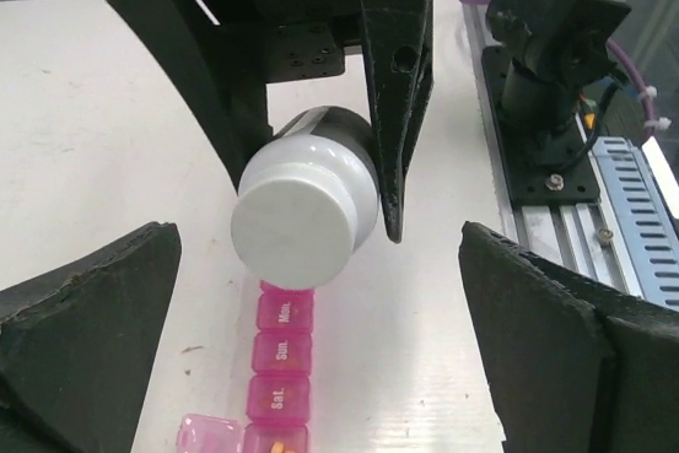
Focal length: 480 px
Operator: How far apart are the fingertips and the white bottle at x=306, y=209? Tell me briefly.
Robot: 1.0 cm.
